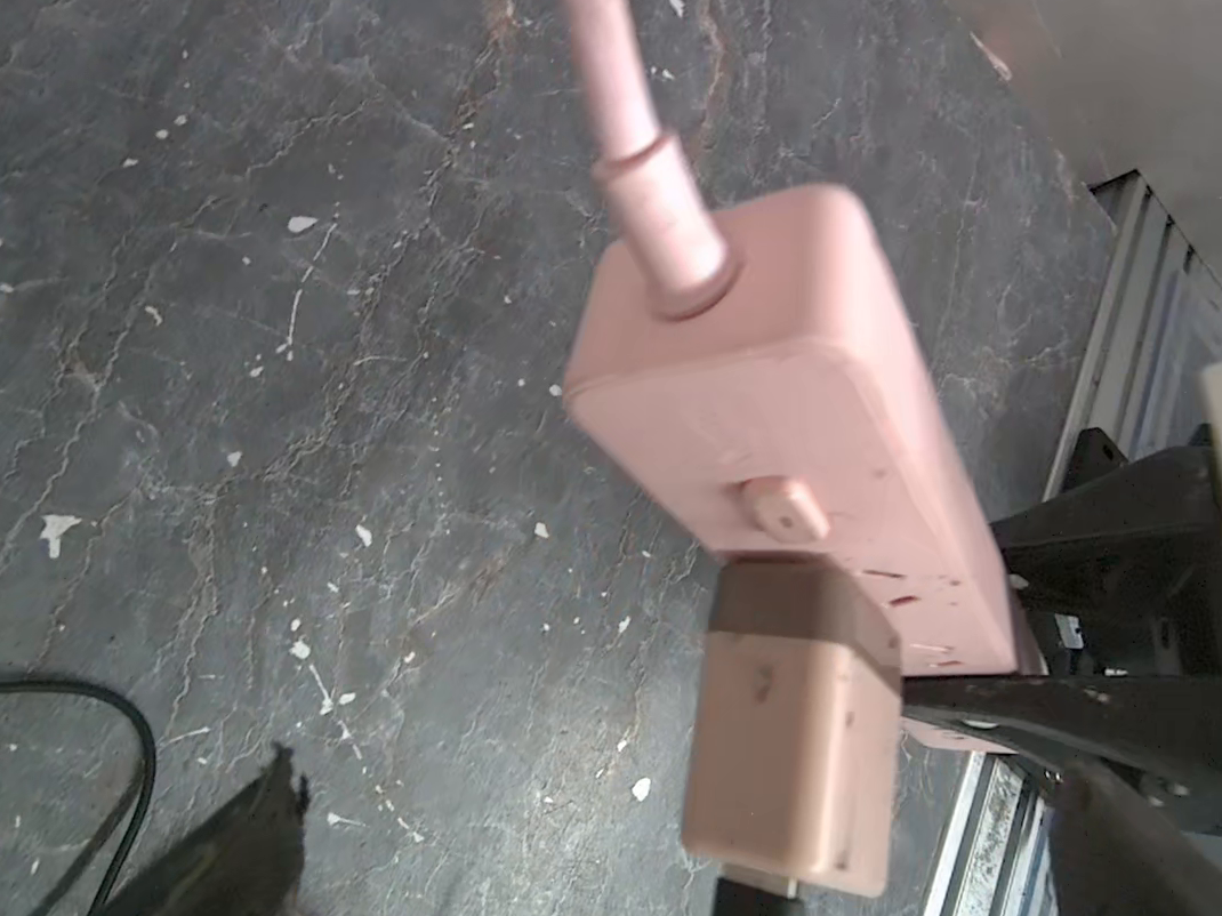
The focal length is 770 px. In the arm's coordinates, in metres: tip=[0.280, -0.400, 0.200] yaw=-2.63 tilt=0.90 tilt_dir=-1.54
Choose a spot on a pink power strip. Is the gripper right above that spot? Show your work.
Pink power strip: at (761, 407)
Spot straight below the gripper: (394, 710)
Offset right in the image: about 0.004 m
Offset up in the image: about 0.047 m
Image right, in the arm's axes = (cos(yaw), sin(yaw)) = (cos(-2.63), sin(-2.63)) = (-0.872, -0.490)
Image up, in the arm's axes = (-sin(yaw), cos(yaw)) = (0.490, -0.872)
Move = offset right * image right + offset up * image up = 0.004 * (-0.872, -0.490) + 0.047 * (0.490, -0.872) = (0.020, -0.043) m
New position = tip + move = (0.280, -0.400) + (0.020, -0.043) = (0.300, -0.443) m
Distance to move = sqrt(0.020^2 + (-0.043)^2) = 0.047 m
Lined up (within 0.02 m)? 0.047 >= 0.02, so no
